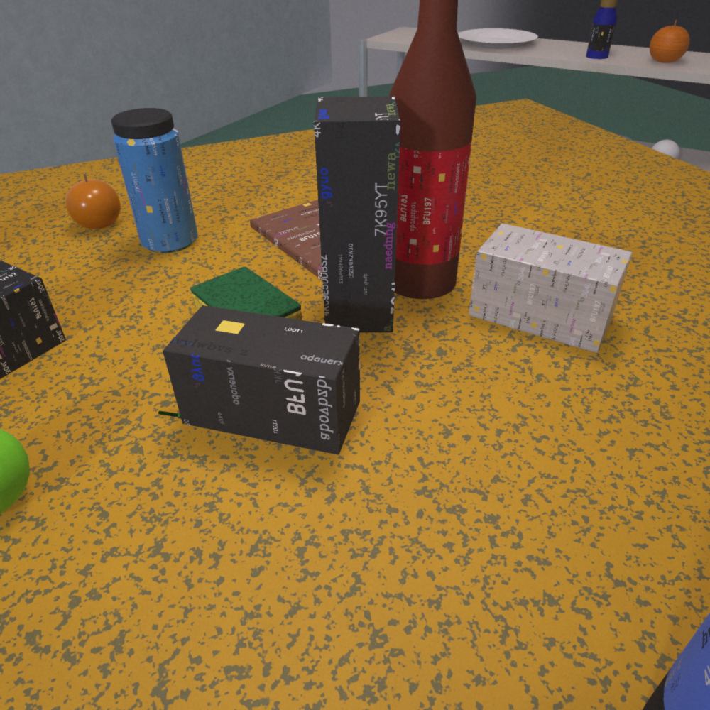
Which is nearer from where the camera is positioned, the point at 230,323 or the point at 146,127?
the point at 230,323

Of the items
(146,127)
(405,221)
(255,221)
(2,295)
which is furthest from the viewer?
(255,221)

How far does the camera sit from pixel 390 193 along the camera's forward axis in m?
0.463

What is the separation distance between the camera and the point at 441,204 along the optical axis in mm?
531

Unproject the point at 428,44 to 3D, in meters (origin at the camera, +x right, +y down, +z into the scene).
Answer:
(0.059, -0.249, 0.467)

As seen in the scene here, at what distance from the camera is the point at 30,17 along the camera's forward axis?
280.5cm

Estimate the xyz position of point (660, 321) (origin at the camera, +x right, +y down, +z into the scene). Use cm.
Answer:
(29.3, -3.2, 55.7)

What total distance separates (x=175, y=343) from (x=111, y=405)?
0.337ft

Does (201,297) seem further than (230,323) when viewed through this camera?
Yes

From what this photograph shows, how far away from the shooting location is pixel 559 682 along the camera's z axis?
303 millimetres

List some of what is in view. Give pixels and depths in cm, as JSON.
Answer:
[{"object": "box", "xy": [358, 209], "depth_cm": 47.1}]

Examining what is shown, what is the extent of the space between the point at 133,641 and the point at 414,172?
0.413 meters

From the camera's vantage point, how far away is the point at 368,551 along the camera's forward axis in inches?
14.36

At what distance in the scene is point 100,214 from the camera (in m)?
0.699

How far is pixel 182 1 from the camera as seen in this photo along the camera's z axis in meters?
3.526

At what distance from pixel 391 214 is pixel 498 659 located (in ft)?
1.066

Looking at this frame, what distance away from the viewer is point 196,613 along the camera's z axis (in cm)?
33.5

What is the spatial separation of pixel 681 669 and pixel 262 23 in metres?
4.715
